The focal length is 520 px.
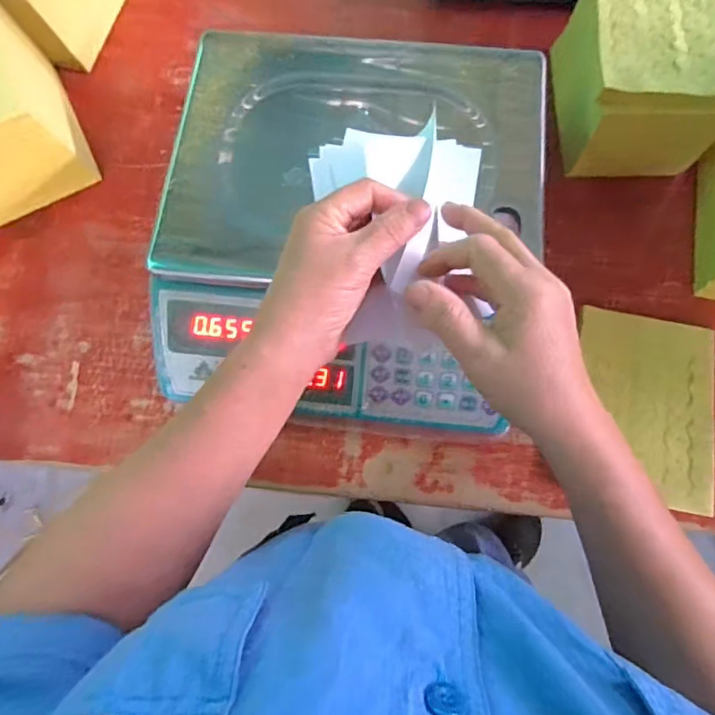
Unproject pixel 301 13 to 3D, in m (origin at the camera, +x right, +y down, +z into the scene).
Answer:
(-0.063, -0.392, 0.569)

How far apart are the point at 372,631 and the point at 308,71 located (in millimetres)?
409

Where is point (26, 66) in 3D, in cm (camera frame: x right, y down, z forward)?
(-29.9, -26.5, 47.1)

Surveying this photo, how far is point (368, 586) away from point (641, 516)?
0.519 feet

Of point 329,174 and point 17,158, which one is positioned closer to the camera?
point 329,174

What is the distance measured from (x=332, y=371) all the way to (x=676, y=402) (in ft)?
0.97

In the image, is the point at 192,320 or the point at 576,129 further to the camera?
the point at 576,129

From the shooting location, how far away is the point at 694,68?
389mm

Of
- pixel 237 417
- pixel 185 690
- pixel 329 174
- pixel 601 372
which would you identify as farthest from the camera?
pixel 601 372

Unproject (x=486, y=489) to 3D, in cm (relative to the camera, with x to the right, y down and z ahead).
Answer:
(10.8, 10.8, 43.7)

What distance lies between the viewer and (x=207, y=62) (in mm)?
435

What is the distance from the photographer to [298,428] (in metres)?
0.46

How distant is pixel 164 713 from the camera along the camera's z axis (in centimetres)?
18.7

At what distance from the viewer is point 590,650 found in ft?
0.78

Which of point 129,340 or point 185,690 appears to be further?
point 129,340

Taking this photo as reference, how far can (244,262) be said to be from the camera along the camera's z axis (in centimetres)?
40.9

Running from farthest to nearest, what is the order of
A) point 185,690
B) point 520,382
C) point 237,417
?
point 237,417, point 520,382, point 185,690

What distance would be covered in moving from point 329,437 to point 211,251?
18.4 centimetres

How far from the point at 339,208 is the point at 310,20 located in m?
0.39

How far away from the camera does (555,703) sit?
200 mm

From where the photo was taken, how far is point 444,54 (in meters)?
0.42

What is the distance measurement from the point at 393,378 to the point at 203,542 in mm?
177

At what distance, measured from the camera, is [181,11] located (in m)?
0.57
